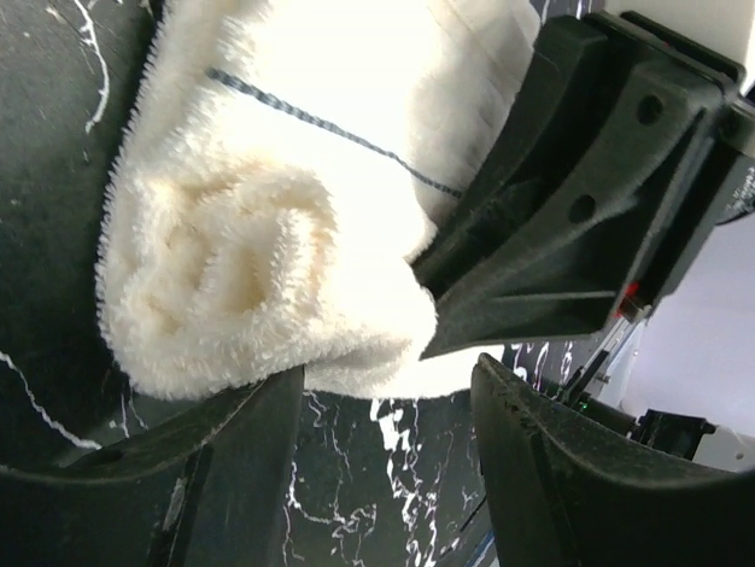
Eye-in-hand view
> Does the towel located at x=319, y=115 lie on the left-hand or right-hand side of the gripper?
left
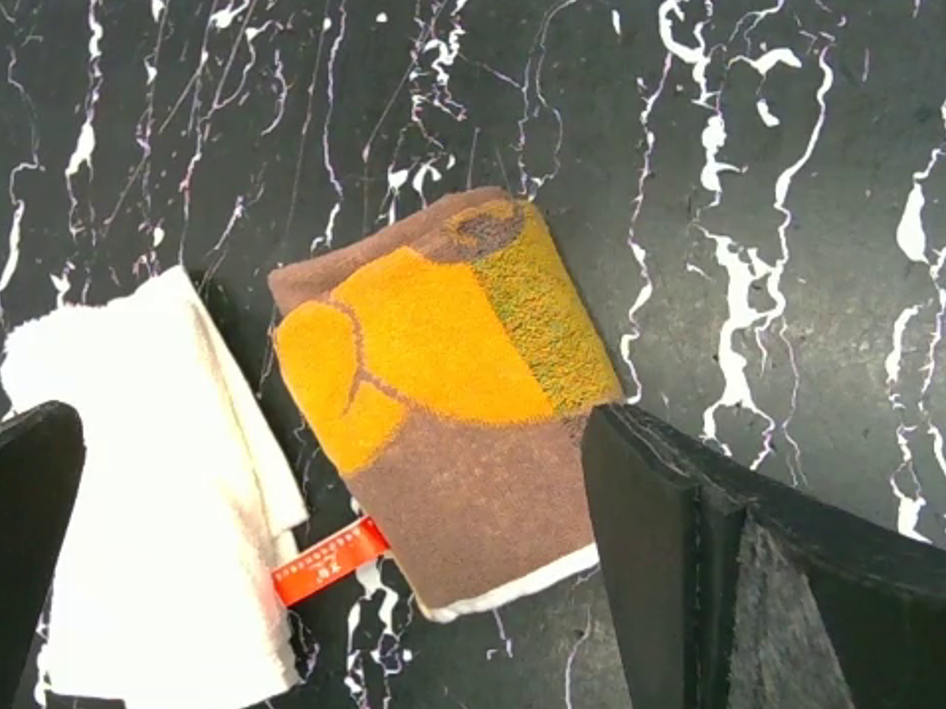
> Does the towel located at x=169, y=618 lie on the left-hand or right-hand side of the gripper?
left
